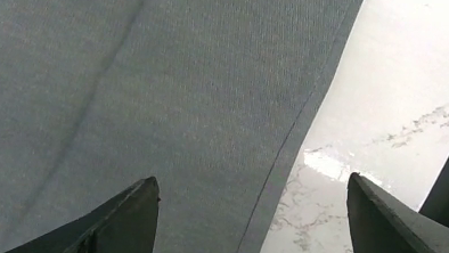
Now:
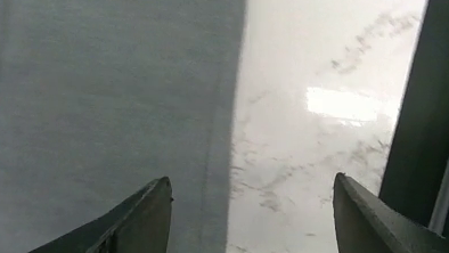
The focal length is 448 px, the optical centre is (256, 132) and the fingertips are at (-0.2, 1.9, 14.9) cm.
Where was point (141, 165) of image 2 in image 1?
[207, 181]
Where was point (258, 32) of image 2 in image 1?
[336, 96]
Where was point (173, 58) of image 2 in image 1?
[261, 97]
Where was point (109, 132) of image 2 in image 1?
[187, 145]
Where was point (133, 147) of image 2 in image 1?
[204, 164]
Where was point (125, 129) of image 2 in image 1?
[202, 146]
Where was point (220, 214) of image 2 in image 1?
[257, 241]
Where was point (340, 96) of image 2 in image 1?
[386, 164]
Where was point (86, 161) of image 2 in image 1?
[161, 165]
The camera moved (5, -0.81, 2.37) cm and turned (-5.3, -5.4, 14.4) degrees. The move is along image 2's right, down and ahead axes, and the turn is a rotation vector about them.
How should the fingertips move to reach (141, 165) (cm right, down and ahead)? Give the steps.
Match in image 1: (207, 181)
Lens distortion: small
Without the rotation = (207, 181) rotated by (5.3, 5.4, -14.4) degrees = (258, 145)
Parallax in x = 258 − 141 = 117 px
Pixels from centre = 258 − 256 = 2 px
Depth = (focal length × move right − pixels from centre × move ahead) / parallax = (448 × 5 − 2 × 2.37) / 117 = (2240 − 4.74) / 117 = 2235.26 / 117 = 19.1 cm
Right of the camera = (x − centre x) × depth / focal length = (141 − 256) × 19.1 / 448 = -4.9 cm
Down from the camera = (y − centre y) × depth / focal length = (165 − 132) × 19.1 / 448 = 1.4 cm
From the fingertips = (right, down, depth) − fingertips = (-4.9, 1.4, 19.1) − (-0.2, 1.9, 14.9) = (-4.7, -0.5, 4.2) cm
Between the fingers? no
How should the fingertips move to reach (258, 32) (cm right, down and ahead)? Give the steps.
Match in image 1: (336, 96)
Lens distortion: small
Without the rotation = (336, 96) rotated by (5.3, 5.4, -14.4) degrees = (364, 28)
Parallax in x = 364 − 258 = 106 px
Pixels from centre = 364 − 256 = 108 px
Depth = (focal length × move right − pixels from centre × move ahead) / parallax = (448 × 5 − 108 × 2.37) / 106 = (2240 − 255.96) / 106 = 1984.04 / 106 = 18.7 cm
Right of the camera = (x − centre x) × depth / focal length = (258 − 256) × 18.7 / 448 = 0.1 cm
Down from the camera = (y − centre y) × depth / focal length = (32 − 132) × 18.7 / 448 = -4.2 cm
From the fingertips = (right, down, depth) − fingertips = (0.1, -4.2, 18.7) − (-0.2, 1.9, 14.9) = (0.3, -6.1, 3.8) cm
Between the fingers? no
